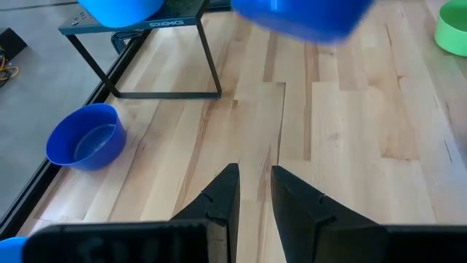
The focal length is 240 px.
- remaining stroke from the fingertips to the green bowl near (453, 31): 0.29 metres.
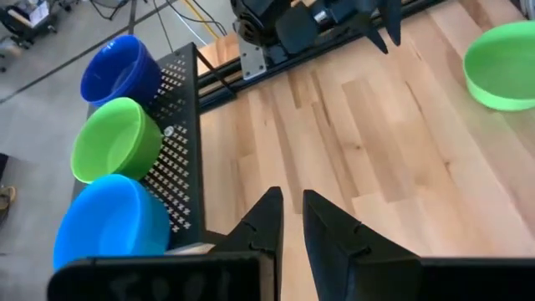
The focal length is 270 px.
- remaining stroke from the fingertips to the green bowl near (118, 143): 0.28 metres.
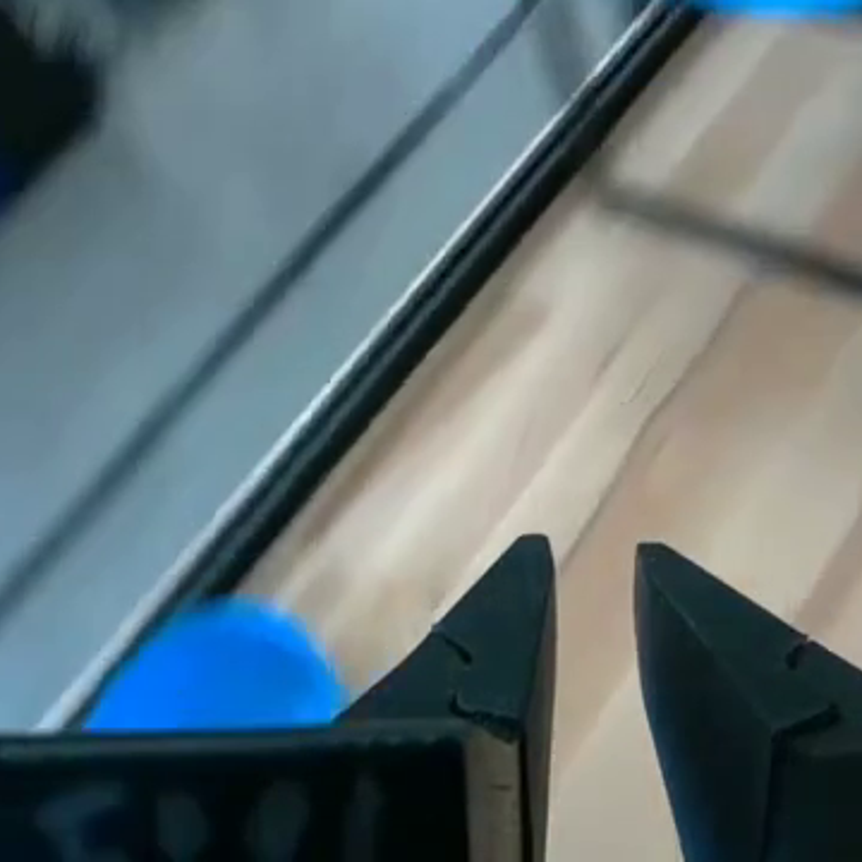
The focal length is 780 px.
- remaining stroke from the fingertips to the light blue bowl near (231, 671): 0.19 metres.
